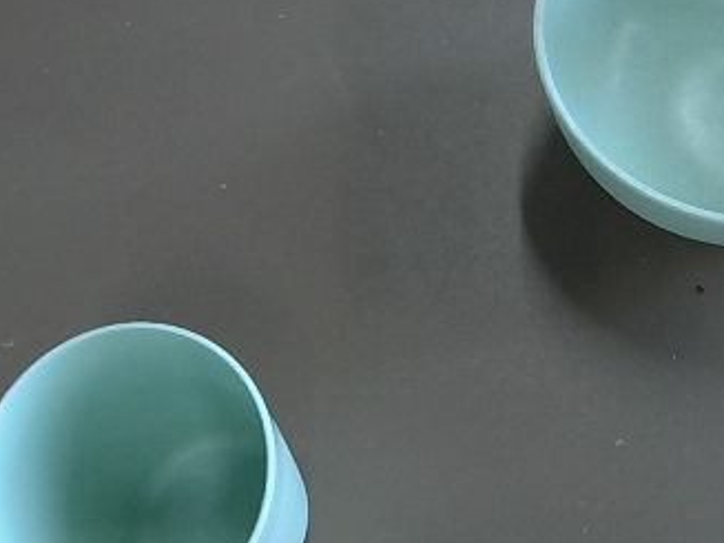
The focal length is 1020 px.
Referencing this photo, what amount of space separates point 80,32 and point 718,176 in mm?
244

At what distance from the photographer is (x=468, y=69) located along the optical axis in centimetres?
37.6

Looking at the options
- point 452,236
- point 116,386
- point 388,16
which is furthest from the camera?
point 388,16

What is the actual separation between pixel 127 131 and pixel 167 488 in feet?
0.44

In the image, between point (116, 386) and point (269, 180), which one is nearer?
point (116, 386)

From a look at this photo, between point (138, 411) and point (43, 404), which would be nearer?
point (43, 404)

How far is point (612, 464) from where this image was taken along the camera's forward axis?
31.5cm

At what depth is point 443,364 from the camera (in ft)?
1.10

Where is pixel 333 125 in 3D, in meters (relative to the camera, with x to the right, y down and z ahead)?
(-0.010, -0.053, 0.376)

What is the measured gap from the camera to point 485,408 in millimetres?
329

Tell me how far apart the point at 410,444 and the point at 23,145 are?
18.4cm

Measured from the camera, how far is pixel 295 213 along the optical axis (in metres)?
0.36

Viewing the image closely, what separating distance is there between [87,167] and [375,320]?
12.3 cm

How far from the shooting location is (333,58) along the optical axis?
1.268 feet

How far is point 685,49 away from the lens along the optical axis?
350mm

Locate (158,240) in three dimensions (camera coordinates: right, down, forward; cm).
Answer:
(-7.1, -1.1, 37.0)

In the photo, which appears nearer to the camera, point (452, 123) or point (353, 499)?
point (353, 499)

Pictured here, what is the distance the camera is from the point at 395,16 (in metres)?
0.39

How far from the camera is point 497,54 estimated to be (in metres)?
0.38

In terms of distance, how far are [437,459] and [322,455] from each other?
3.8 cm

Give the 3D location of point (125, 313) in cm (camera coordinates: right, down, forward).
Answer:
(-8.1, 1.5, 36.2)

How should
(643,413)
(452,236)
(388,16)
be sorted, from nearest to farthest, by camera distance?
(643,413) < (452,236) < (388,16)
